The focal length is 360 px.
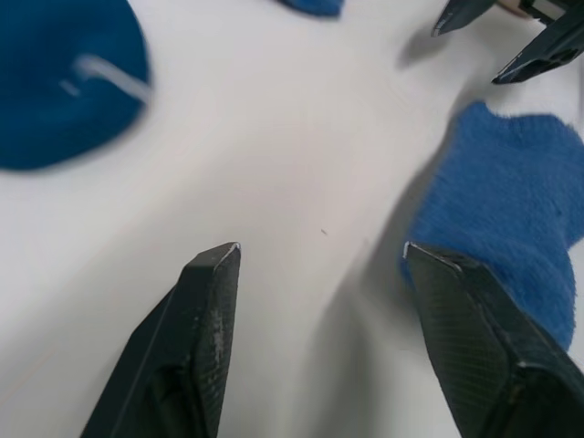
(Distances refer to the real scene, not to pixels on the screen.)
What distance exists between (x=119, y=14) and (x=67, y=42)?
0.096 ft

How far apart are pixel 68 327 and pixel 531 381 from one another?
9.9 cm

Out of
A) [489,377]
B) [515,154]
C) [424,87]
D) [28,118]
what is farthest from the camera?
[424,87]

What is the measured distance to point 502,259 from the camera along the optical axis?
0.110 metres

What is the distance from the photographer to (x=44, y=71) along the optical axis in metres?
0.119

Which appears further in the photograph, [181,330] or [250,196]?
[250,196]

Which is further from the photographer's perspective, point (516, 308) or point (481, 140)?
point (481, 140)

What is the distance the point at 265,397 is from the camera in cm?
9.3

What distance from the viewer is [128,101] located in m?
0.128

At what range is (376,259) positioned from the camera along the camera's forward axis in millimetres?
128

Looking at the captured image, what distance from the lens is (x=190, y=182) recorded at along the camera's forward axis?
12.4 centimetres

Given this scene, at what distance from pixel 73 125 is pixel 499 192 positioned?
153 millimetres

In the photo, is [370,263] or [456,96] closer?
[370,263]

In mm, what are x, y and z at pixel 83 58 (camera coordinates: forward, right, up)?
(126, -73, 55)

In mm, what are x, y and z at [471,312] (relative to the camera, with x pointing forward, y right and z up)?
(65, 33, -17)

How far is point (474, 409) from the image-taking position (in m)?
0.064

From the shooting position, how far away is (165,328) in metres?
0.061

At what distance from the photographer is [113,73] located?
12.7 cm

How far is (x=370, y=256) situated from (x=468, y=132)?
96 millimetres

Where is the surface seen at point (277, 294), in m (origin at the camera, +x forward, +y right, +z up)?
(0.110, -0.004, -0.023)

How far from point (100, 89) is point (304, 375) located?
0.112 metres

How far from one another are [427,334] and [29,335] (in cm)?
9.6

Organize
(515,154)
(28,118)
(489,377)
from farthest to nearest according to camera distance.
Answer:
(515,154), (28,118), (489,377)
